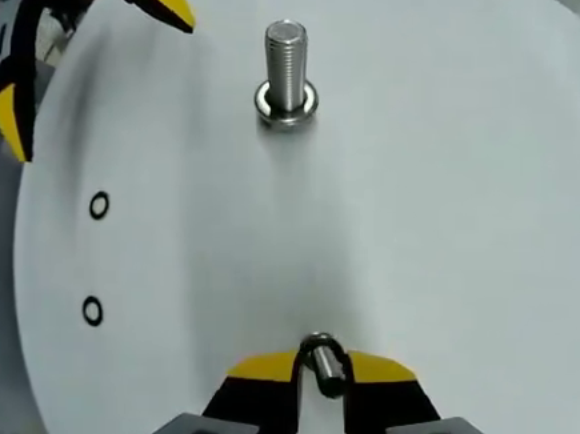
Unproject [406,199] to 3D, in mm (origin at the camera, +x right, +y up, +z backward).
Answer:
(66, 11, -151)

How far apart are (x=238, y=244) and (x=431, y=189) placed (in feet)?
0.378

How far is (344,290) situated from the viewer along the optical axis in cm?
13.9

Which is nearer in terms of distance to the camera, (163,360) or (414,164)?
(163,360)

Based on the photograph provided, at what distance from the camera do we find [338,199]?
15.2 centimetres

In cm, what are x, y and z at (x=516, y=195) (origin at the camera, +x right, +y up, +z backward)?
(15.7, 1.8, -15.1)

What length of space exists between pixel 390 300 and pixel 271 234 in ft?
0.235

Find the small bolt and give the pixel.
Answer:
(324, 362)

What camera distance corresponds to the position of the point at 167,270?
144 mm

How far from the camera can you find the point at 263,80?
0.174 metres

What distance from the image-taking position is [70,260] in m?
0.146

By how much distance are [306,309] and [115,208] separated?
13.0 cm

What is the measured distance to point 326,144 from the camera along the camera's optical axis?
160mm

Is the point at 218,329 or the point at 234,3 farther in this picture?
the point at 234,3

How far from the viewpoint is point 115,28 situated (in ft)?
0.670

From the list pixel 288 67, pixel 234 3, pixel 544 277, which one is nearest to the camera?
pixel 288 67

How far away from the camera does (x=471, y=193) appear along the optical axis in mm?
151

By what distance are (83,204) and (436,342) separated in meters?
0.237
